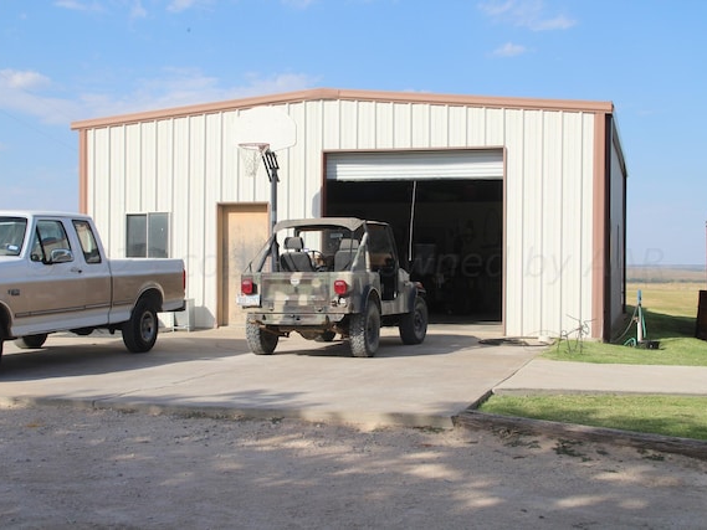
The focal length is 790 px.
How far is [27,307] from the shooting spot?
1006 cm

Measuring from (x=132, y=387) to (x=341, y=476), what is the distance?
4.21 m

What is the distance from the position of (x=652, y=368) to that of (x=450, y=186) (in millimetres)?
13885

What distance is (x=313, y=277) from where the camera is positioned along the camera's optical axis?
37.2ft

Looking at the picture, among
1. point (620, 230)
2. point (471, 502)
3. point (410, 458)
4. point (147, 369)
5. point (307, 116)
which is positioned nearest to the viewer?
point (471, 502)

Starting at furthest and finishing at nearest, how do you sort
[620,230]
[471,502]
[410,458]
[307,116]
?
[620,230] → [307,116] → [410,458] → [471,502]

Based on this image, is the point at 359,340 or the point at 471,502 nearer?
the point at 471,502

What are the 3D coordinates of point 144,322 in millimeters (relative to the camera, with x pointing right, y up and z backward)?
(-3327, -911, -12626)

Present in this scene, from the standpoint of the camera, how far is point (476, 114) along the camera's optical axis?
1529cm

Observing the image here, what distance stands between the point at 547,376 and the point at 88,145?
39.7 feet

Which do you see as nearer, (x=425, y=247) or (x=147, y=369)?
(x=147, y=369)

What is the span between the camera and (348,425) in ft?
23.3

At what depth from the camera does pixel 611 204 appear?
17.9m

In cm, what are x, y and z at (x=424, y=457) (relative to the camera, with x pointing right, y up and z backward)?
(54, -146, -604)

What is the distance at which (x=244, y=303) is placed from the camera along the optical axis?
1164 centimetres

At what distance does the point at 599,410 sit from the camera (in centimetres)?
757

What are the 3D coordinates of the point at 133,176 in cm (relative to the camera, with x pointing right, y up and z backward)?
(-482, 193, -1737)

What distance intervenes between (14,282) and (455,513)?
23.2 ft

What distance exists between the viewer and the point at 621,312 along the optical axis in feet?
81.6

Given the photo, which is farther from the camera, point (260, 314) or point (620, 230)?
point (620, 230)

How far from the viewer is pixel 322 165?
16150 mm

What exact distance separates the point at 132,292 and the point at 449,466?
764cm

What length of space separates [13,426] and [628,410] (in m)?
5.72
